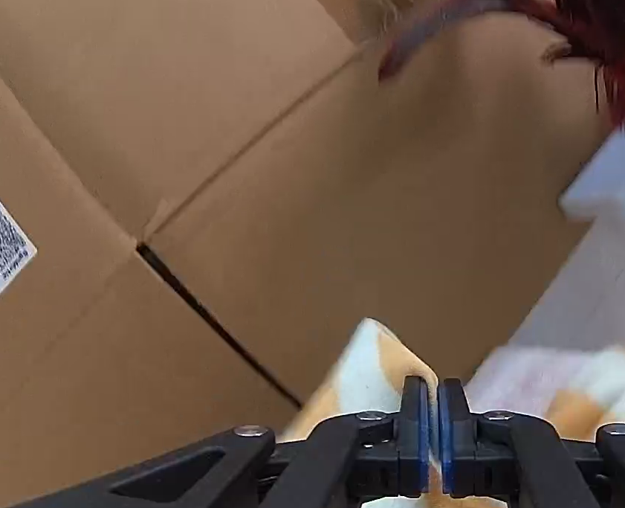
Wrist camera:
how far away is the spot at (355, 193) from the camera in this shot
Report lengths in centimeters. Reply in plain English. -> About 25.2 centimeters from the camera.
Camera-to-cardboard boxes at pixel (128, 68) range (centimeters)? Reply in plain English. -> Somewhere near 22.2 centimeters.
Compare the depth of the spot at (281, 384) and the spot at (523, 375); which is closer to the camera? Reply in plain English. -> Closer: the spot at (523, 375)
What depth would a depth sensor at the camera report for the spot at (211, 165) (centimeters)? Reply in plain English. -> Depth: 23.3 centimeters.
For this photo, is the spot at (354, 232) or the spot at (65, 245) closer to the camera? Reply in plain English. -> Closer: the spot at (65, 245)
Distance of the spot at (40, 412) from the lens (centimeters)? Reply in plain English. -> Estimated at 21.8 centimeters.
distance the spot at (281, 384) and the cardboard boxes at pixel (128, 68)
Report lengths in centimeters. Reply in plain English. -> Roughly 15.5 centimeters.
